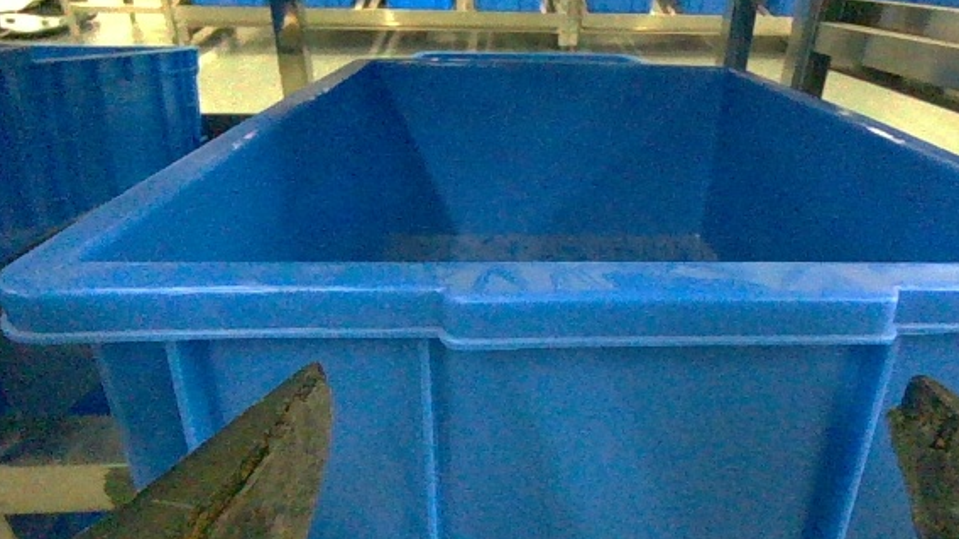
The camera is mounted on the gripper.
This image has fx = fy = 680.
Question: Quick one: fingertip distance to the deep blue bin at pixel [616, 303]? (Unit: inches)
Answer: 3 in

